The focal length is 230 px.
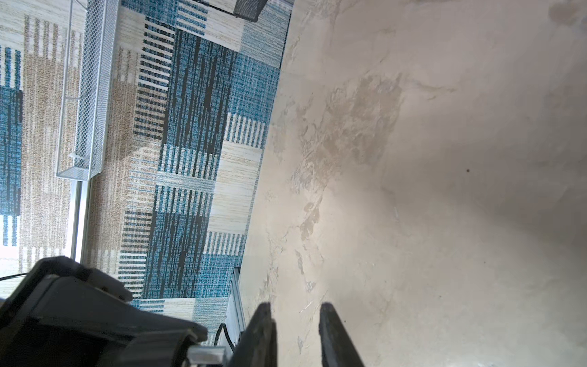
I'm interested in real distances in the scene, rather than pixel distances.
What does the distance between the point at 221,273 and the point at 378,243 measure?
64.1cm

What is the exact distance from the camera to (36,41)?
1.519 feet

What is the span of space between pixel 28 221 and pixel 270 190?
559mm

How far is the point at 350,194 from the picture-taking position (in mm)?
239

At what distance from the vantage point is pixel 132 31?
1.677 ft

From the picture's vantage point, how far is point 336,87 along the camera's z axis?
0.30 meters

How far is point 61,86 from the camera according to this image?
1.612 ft

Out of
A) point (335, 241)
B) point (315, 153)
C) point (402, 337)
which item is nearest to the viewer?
point (402, 337)

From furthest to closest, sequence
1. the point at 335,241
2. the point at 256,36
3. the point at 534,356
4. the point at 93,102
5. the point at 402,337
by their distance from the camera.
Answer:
the point at 256,36 → the point at 93,102 → the point at 335,241 → the point at 402,337 → the point at 534,356

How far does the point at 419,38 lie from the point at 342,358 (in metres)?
0.22

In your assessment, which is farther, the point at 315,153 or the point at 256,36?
the point at 256,36

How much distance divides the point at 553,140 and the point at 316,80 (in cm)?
29.8

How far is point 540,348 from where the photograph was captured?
0.10 m

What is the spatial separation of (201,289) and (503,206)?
770mm

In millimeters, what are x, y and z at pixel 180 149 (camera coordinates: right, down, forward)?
(-294, -81, 597)

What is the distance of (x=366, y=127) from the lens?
0.23m

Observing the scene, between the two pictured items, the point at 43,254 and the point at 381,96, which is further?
the point at 43,254

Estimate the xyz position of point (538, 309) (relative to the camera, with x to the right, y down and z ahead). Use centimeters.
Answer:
(11.1, 5.4, 10.2)

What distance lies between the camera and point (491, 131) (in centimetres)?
13.0

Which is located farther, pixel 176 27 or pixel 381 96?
pixel 176 27

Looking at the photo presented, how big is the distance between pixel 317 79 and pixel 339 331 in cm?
34.6

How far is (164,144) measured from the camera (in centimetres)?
58.3

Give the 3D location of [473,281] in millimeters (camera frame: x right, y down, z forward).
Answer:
(101, 52, 127)
